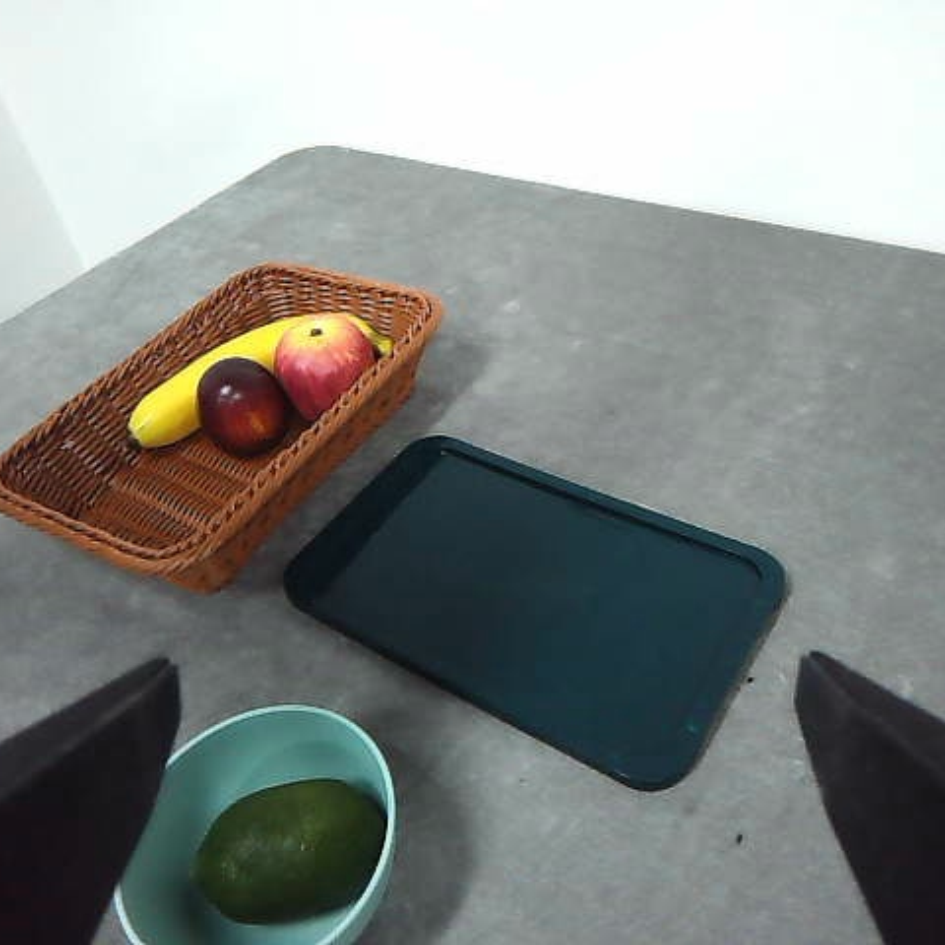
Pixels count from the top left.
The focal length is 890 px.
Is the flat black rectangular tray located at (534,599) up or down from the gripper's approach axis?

Down.

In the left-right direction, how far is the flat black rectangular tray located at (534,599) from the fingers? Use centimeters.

Right 2.6 cm.

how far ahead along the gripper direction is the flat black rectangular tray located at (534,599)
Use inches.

About 13.5 in.

